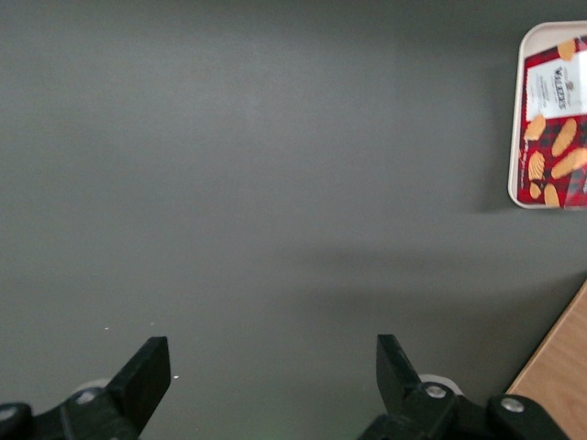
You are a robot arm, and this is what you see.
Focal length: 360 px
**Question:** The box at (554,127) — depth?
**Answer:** 0.515 metres

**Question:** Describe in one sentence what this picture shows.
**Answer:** A grey surface is seen from above, with a red packet in a pale tray at the upper right, a wood-coloured object at the lower right, and two black gripper fingers at the bottom.

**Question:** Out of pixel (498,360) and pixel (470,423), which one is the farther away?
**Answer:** Pixel (498,360)

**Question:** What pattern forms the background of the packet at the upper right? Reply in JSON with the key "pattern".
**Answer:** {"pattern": "plaid"}

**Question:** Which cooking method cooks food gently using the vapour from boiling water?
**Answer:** Steaming

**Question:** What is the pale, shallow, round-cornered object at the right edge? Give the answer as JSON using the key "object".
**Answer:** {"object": "tray"}

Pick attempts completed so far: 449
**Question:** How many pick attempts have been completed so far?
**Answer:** 449 pick attempts

